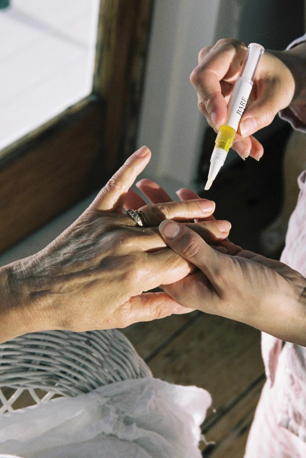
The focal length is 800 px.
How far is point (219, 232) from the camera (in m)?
0.676
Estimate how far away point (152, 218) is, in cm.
67.0
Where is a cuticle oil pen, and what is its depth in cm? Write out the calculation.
Location: (234, 110)
Opposite edges: (207, 189), (258, 44)
Apparent size = sqrt((258 - 207)**2 + (189 - 44)**2) = 154 px
Physical size ~ 12.5 cm
Distance from the camera = focal length * physical size / apparent size = 800 * 12.5 / 154 = 64.9 cm
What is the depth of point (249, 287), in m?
0.607
